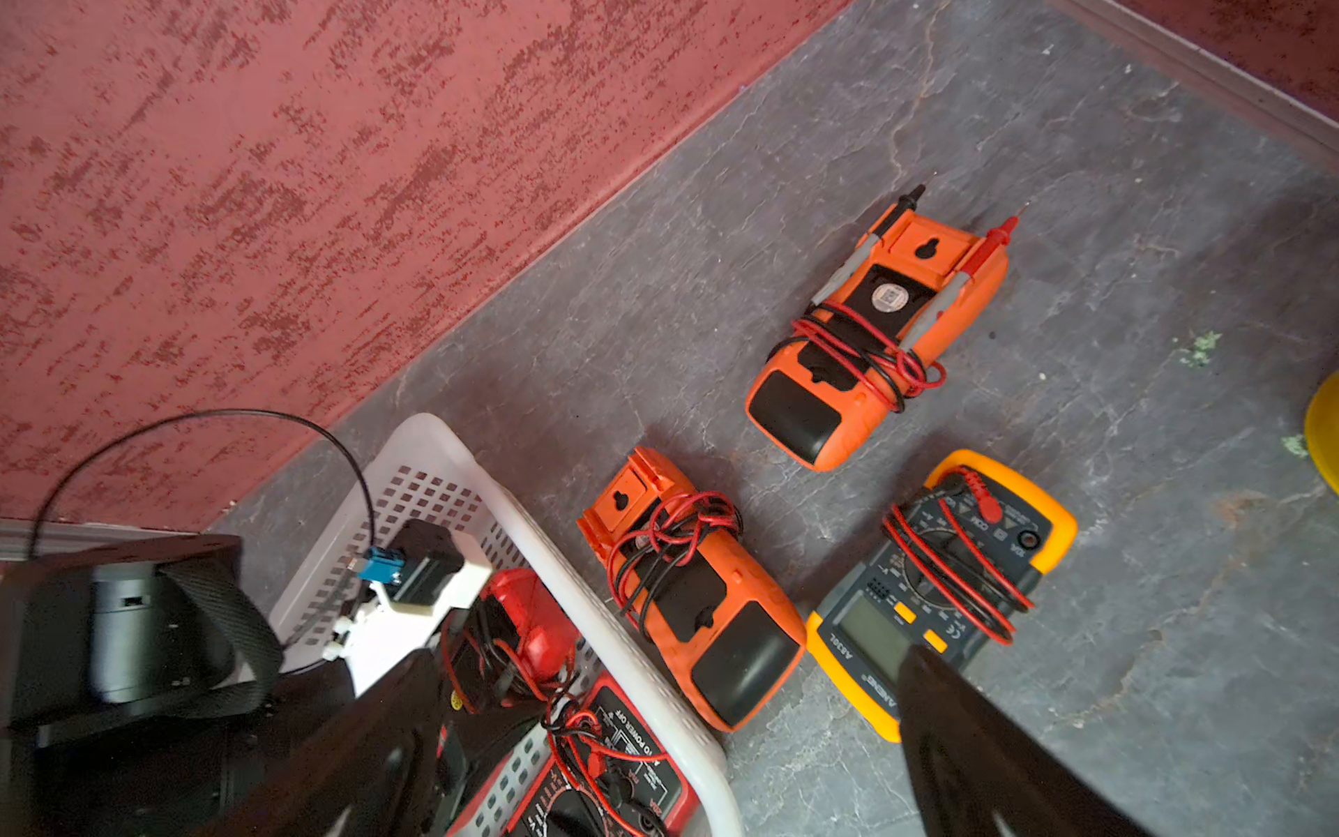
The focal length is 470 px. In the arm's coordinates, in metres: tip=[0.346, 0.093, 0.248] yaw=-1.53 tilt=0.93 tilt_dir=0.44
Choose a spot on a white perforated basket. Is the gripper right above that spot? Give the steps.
White perforated basket: at (441, 430)
Where the gripper would land: (831, 631)
Gap right in the image ≈ -0.248 m
Gap up in the image ≈ 0.122 m
Image right, in the arm's axes = (cos(yaw), sin(yaw)) = (cos(-1.53), sin(-1.53)) = (0.041, -0.999)
Image up, in the arm's axes = (-sin(yaw), cos(yaw)) = (0.999, 0.041)
Move = gap right × image right + gap up × image up = -0.248 × (0.041, -0.999) + 0.122 × (0.999, 0.041) = (0.112, 0.253) m
Target = tip + move = (0.346, 0.093) + (0.112, 0.253) = (0.458, 0.346) m
Length of the move = √(0.112² + 0.253²) = 0.277 m
Lined up (within 0.02 m)? 0.277 ≥ 0.02, so no
